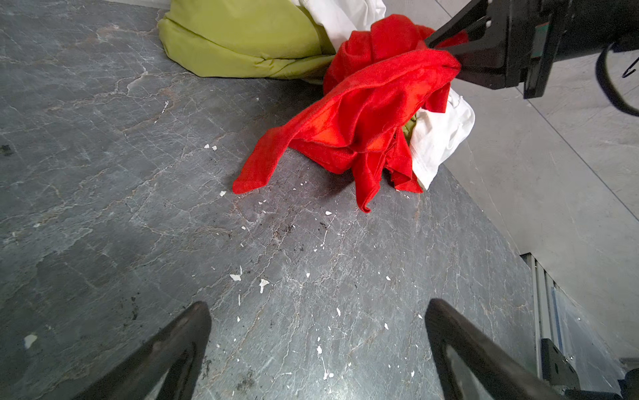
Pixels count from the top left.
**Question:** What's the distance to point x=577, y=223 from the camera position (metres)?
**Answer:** 0.476 m

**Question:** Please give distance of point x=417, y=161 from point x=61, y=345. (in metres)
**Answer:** 0.419 m

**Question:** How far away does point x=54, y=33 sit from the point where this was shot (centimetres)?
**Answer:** 21.1 cm

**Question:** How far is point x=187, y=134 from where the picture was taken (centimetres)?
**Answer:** 23.0 cm

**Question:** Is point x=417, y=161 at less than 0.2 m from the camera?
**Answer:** No

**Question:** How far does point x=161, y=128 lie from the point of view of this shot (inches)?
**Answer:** 8.6 in

